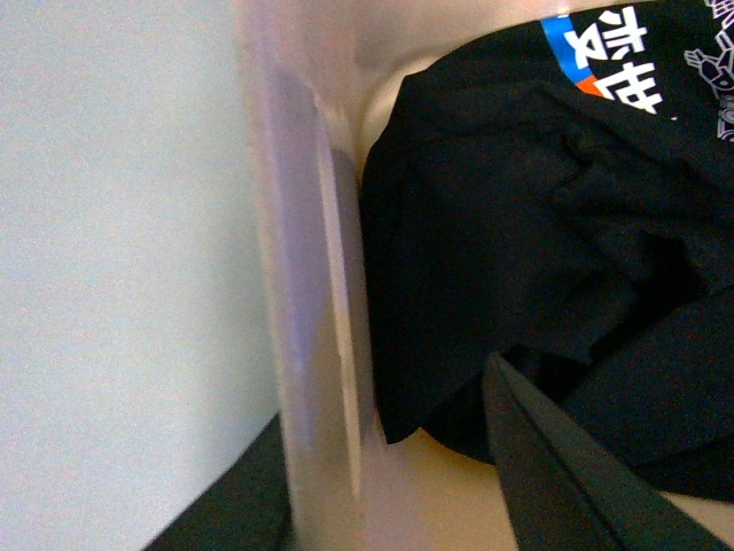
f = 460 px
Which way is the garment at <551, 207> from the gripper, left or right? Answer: right
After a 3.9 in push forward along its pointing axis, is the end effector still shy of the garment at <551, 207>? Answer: yes
